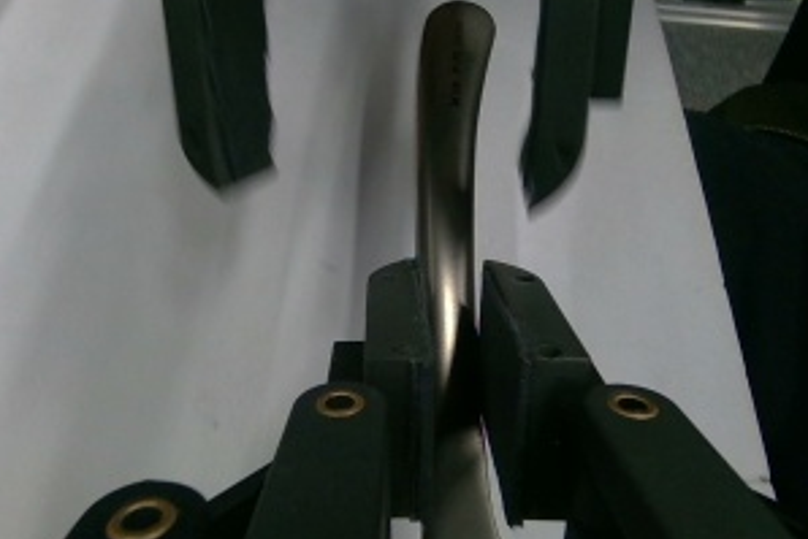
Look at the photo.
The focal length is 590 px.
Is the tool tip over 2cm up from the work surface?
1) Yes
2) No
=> 1)
